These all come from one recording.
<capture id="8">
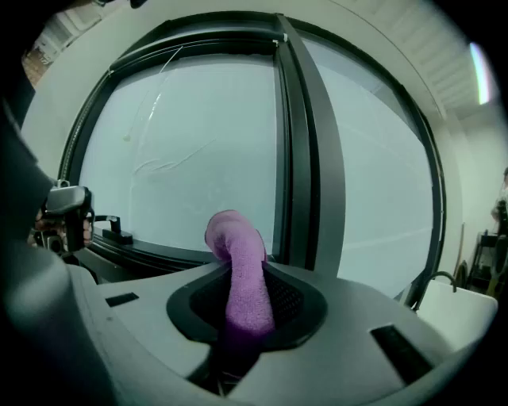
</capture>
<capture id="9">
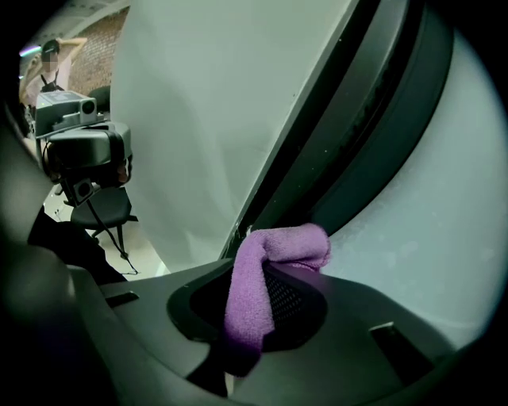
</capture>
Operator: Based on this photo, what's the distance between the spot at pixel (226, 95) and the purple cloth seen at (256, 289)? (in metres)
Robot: That's roughly 0.21 m.
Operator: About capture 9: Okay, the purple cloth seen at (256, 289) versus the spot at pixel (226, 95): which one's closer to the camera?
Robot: Looks like the purple cloth seen at (256, 289).
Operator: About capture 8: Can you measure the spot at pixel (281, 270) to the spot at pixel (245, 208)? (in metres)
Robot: My estimate is 0.19 m.
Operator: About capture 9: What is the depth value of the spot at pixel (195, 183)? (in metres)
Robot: 0.21 m, roughly.
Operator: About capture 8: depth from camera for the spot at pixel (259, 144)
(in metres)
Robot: The spot at pixel (259, 144) sits about 0.26 m away.
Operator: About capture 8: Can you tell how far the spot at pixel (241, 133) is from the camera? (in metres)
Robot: Roughly 0.26 m from the viewpoint.
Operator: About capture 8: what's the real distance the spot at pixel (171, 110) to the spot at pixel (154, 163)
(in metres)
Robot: Roughly 0.17 m.
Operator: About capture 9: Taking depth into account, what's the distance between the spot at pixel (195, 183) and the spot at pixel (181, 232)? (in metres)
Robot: They're about 0.18 m apart.
